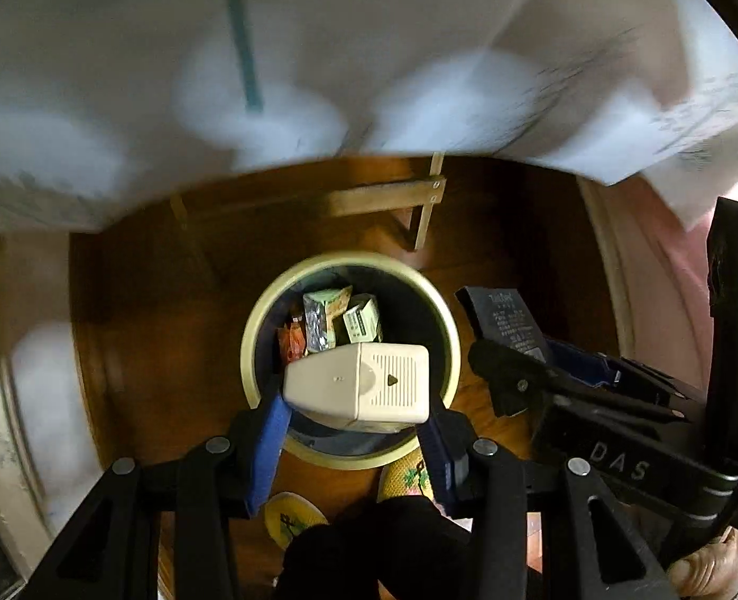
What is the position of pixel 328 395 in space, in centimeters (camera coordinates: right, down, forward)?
(-1.2, 2.8, 9.1)

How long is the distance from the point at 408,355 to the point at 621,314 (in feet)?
1.461

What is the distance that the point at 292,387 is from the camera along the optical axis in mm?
97

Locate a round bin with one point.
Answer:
[254, 326]

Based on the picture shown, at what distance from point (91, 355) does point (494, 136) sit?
0.666m

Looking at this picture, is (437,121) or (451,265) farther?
(451,265)

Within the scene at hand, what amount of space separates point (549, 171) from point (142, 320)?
0.758 meters

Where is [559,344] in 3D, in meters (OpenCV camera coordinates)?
(0.102, 0.024, 0.153)

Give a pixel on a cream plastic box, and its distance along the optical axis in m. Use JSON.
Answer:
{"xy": [364, 384], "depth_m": 0.090}

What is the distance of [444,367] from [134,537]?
0.314 m

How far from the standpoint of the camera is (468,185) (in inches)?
25.51

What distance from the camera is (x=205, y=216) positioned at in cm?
38.4

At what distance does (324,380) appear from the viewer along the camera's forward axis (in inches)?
3.70

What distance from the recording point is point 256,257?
537mm

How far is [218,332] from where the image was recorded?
508 mm

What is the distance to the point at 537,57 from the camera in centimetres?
6.8

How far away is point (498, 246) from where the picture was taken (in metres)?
0.646

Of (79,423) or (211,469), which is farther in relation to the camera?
(79,423)
